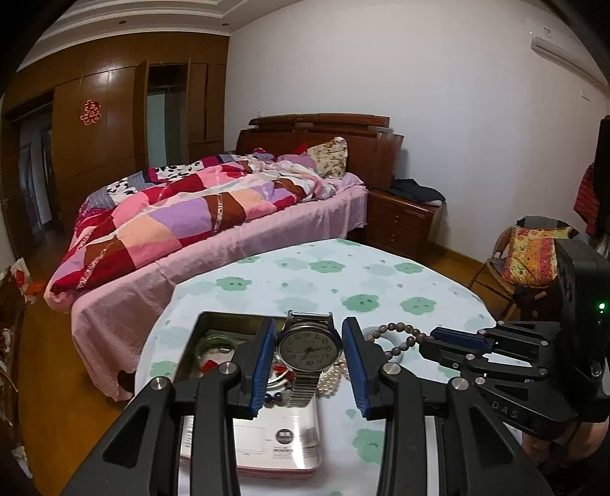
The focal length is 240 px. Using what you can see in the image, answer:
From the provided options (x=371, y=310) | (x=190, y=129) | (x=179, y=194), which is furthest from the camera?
(x=190, y=129)

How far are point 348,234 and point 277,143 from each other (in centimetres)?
131.1

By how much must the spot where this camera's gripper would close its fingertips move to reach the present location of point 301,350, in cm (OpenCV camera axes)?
(-0.3, 0.9, -1.9)

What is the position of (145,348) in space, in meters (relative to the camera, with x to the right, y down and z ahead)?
(-0.260, 0.138, 0.293)

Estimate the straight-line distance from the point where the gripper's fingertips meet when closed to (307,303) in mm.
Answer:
263

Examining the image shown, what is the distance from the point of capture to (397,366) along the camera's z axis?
0.077 m

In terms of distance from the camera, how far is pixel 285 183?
1.362m

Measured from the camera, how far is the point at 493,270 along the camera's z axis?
2.835ft

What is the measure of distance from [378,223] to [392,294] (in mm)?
1390

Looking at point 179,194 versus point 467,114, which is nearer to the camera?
point 179,194

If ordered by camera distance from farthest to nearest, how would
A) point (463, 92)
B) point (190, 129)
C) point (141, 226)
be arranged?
point (190, 129) > point (463, 92) > point (141, 226)

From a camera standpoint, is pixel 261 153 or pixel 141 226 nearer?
pixel 141 226

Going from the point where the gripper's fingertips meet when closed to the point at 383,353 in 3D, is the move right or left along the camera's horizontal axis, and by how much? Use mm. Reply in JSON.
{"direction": "right", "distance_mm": 32}

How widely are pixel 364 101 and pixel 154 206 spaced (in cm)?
187.1

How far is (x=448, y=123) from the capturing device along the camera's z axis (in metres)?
1.334

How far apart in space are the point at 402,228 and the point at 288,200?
0.856 m

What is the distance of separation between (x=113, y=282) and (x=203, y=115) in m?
3.088

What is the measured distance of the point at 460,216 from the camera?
5.180 ft

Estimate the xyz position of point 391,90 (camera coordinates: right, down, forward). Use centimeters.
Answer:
(70.7, -145.7, 149.3)

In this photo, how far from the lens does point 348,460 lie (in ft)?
0.567

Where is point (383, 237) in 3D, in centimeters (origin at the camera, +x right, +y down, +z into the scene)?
(57.8, -19.0, 171.2)

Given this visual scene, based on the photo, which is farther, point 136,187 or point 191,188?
point 136,187

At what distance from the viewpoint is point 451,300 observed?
0.386m

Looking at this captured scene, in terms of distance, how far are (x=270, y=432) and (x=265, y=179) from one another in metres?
1.362

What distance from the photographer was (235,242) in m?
0.948

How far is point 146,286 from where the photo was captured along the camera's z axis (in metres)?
0.674

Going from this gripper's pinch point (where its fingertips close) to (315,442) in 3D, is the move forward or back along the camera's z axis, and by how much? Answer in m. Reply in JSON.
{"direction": "forward", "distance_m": 0.059}
